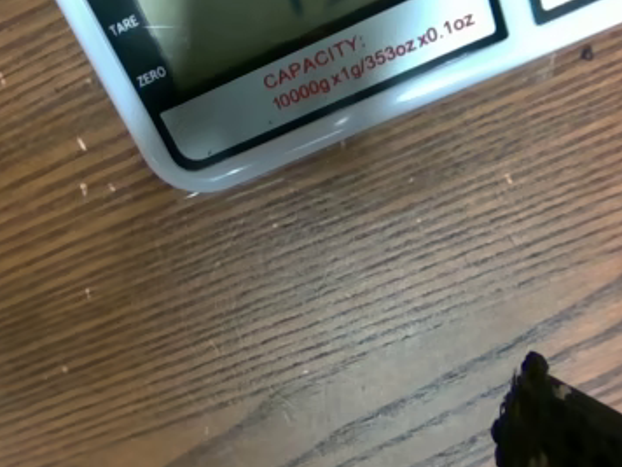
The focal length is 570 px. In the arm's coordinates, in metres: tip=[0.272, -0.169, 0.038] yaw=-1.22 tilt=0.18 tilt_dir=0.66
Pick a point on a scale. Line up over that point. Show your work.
Scale: pixel (287, 9)
Where the gripper would land: (253, 280)
Error right in the image ≈ 0.006 m
Error up in the image ≈ 0.063 m
Image right, in the arm's axes = (cos(yaw), sin(yaw)) = (cos(-1.22), sin(-1.22)) = (0.344, -0.939)
Image up, in the arm's axes = (-sin(yaw), cos(yaw)) = (0.939, 0.344)
Move = error right × image right + error up × image up = 0.006 × (0.344, -0.939) + 0.063 × (0.939, 0.344) = (0.061, 0.016) m
Goal = tip + move = (0.272, -0.169) + (0.061, 0.016) = (0.333, -0.153) m
Length of the move = √(0.061² + 0.016²) = 0.063 m
Lined up already (within 0.02 m)? 0.063 ≥ 0.02, so no
